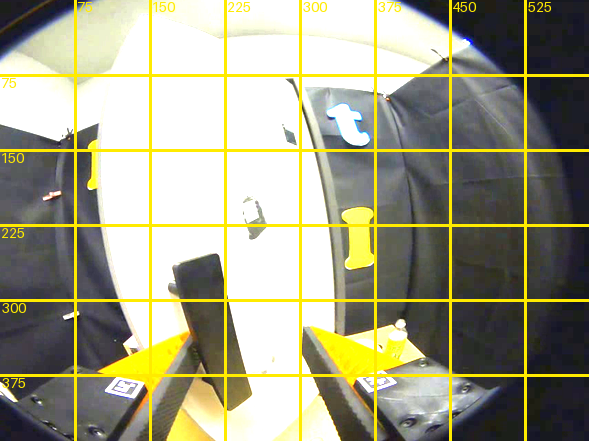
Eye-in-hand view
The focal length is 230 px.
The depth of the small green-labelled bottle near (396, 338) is 0.548 m.
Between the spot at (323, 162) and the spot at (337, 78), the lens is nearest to the spot at (323, 162).
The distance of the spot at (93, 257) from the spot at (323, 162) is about 0.958 m.
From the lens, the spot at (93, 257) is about 0.649 m away.
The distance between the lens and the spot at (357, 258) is 0.981 m.
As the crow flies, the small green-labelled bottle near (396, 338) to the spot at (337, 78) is 1.403 m.
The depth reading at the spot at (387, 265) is 0.998 m.
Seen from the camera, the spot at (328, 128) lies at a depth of 0.962 m.
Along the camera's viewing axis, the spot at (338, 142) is 0.969 m out.
